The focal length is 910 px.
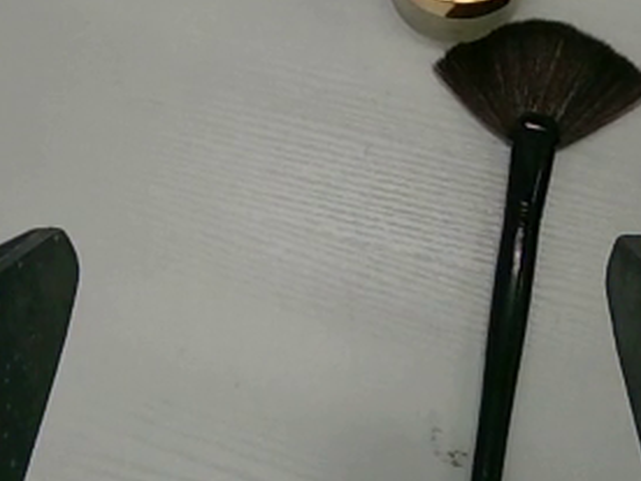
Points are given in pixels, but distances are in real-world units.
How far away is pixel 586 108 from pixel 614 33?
0.116 ft

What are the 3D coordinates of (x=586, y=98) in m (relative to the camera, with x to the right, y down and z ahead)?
(0.101, -0.054, 0.335)

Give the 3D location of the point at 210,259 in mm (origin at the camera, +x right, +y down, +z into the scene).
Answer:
(-41, 6, 351)

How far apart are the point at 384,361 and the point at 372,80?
0.107 meters

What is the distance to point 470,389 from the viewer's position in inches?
13.24

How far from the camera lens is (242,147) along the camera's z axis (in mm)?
354

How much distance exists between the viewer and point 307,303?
13.58 inches

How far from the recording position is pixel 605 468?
1.079 ft

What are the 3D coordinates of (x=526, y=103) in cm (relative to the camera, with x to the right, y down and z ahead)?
(7.8, -5.2, 33.6)

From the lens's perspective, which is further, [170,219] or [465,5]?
[170,219]

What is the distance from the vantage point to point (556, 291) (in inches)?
13.26

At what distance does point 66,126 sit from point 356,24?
4.79 inches

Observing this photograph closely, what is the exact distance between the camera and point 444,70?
348 mm

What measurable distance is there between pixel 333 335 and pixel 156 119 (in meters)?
0.109

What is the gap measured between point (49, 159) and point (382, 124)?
131mm

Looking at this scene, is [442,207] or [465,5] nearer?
[465,5]

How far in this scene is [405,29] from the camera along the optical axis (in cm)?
35.2

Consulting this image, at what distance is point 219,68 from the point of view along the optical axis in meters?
0.358

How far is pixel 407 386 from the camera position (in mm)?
339

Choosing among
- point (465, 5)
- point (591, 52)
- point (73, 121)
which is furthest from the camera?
point (73, 121)

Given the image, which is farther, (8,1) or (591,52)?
(8,1)

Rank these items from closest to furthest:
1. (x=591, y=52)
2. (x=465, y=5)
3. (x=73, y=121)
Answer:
(x=465, y=5) < (x=591, y=52) < (x=73, y=121)
